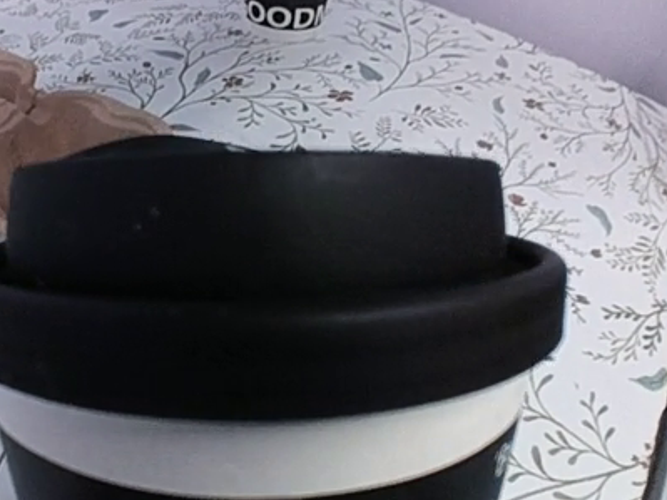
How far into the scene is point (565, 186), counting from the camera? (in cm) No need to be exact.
35 centimeters
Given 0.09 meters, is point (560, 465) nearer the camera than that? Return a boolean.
false
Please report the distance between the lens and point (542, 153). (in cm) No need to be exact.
38 centimeters
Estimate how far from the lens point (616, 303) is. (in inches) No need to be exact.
11 inches
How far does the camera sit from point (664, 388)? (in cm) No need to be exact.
24 centimeters
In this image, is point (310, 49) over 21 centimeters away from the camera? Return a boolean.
true
